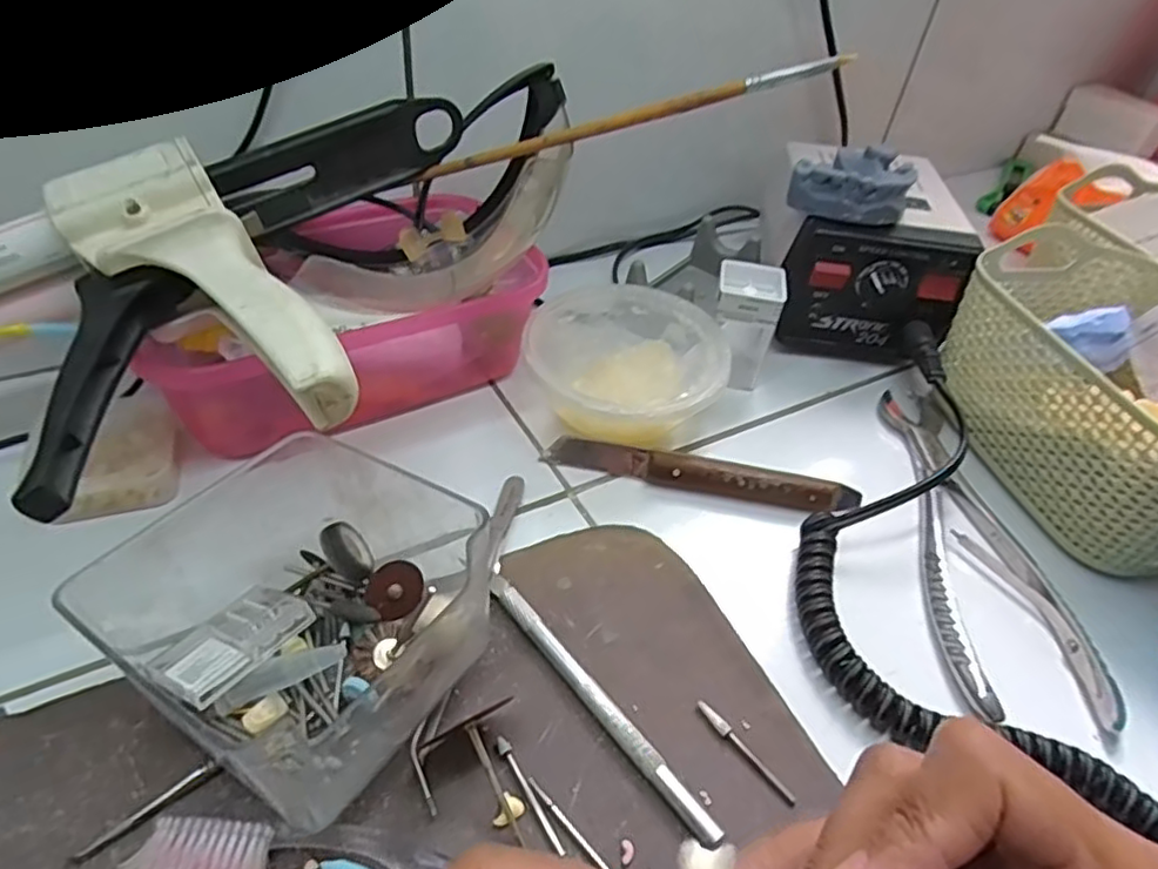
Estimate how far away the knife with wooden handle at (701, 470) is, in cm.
34.1
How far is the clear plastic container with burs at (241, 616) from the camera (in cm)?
25.2
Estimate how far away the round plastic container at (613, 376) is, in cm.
37.2
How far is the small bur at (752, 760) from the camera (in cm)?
25.1
